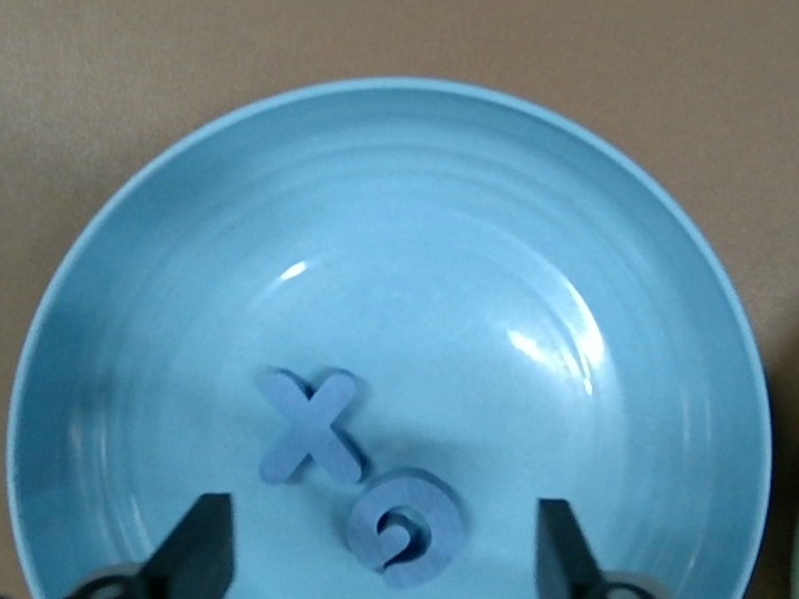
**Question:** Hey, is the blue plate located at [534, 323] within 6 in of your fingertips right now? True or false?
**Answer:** True.

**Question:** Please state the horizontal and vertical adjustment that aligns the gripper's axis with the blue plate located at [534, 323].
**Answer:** 1.6 in right, then 2.0 in up.

